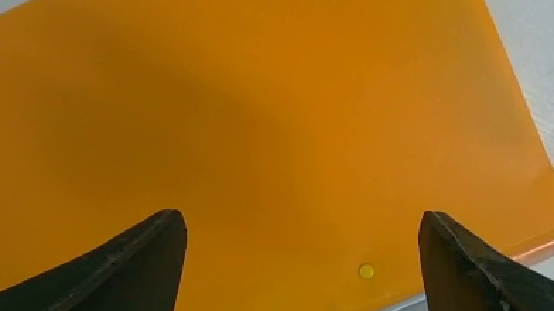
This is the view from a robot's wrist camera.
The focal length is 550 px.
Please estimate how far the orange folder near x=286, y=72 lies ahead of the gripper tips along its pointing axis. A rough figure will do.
0.14 metres.
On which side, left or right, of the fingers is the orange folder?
Left.
